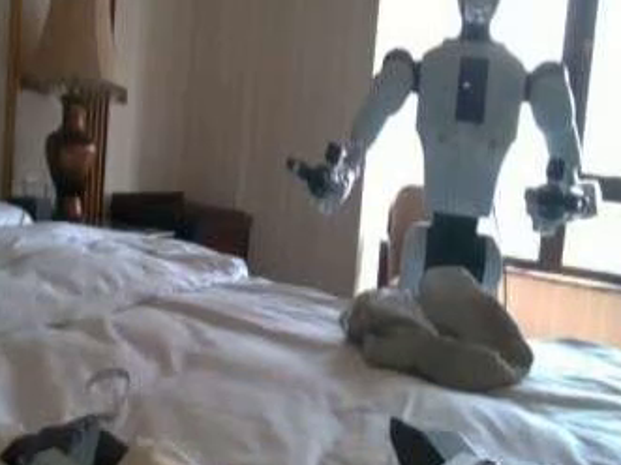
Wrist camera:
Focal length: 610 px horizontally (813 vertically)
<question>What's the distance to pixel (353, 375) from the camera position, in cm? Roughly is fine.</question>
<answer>108 cm</answer>
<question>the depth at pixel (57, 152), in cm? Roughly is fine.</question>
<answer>230 cm</answer>
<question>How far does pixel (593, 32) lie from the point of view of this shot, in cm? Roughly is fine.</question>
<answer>442 cm</answer>
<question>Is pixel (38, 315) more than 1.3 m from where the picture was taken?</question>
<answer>no</answer>
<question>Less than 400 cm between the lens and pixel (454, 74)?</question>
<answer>yes</answer>
